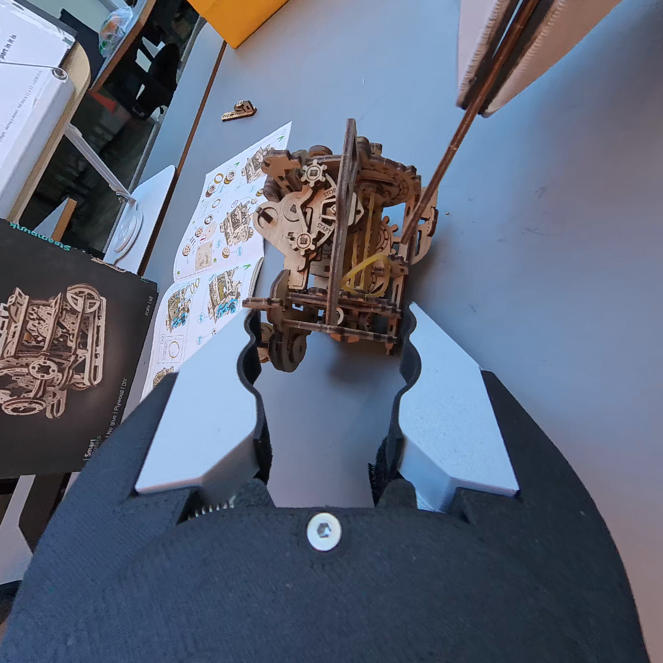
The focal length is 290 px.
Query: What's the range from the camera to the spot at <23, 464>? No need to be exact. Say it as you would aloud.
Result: twenty-three centimetres
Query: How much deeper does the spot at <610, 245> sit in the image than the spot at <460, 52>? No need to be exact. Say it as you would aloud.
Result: four centimetres
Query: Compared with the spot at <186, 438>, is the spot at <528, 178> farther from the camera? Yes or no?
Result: yes
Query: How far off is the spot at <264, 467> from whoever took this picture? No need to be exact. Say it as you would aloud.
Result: eight centimetres
